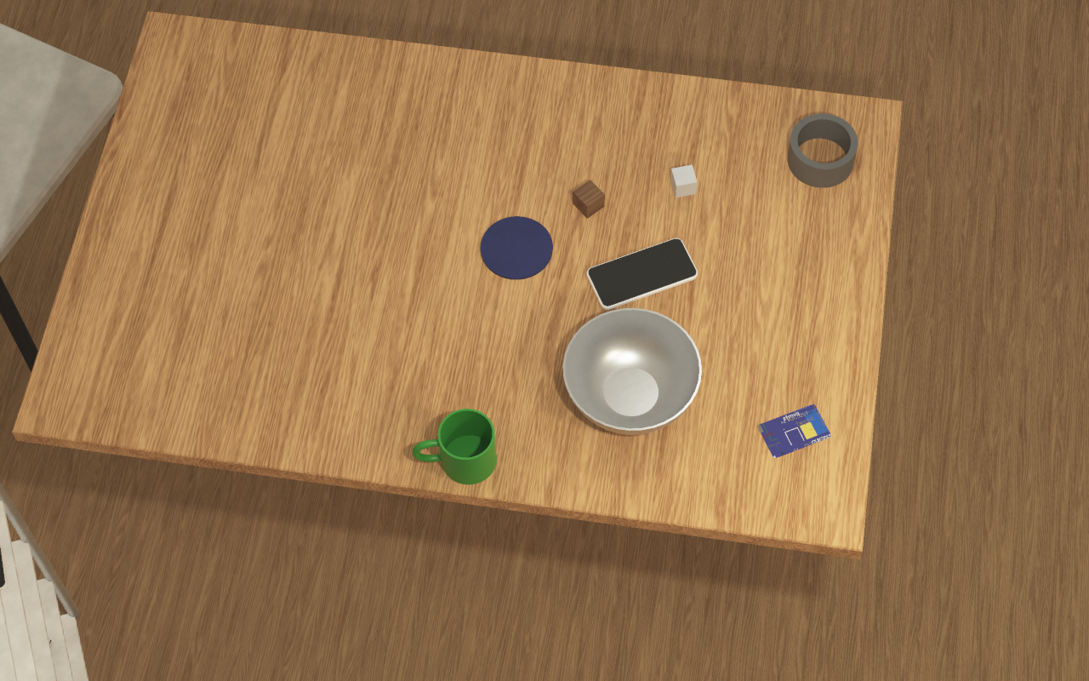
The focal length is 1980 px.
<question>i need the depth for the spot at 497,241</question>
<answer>2.81 metres from the camera.</answer>
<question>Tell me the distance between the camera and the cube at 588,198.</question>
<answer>2.81 metres, roughly.</answer>
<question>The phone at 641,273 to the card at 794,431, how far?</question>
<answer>Roughly 0.32 metres in a straight line.</answer>
